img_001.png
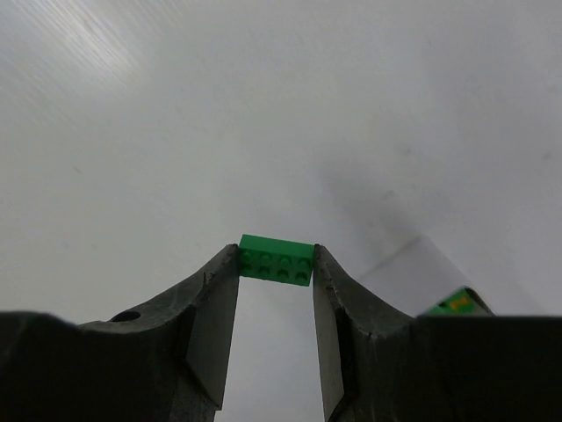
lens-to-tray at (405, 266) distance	29.3 centimeters
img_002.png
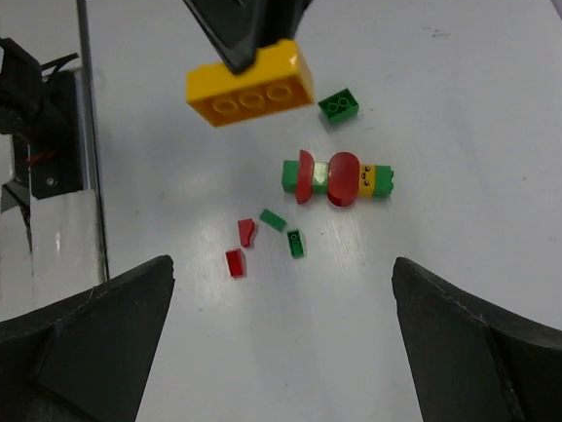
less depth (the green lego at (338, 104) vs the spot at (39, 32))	the green lego at (338, 104)
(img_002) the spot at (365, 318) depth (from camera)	45.0 centimeters
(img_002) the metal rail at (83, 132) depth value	56.5 centimeters
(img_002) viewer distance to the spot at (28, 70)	46.7 centimeters
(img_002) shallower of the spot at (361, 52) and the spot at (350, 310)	the spot at (350, 310)
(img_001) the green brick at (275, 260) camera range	14.3 centimeters
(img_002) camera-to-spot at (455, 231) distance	46.8 centimeters
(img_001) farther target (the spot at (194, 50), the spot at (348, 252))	the spot at (348, 252)
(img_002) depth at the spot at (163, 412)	44.6 centimeters
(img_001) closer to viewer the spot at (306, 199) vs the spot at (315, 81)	the spot at (315, 81)
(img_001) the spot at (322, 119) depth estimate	25.3 centimeters
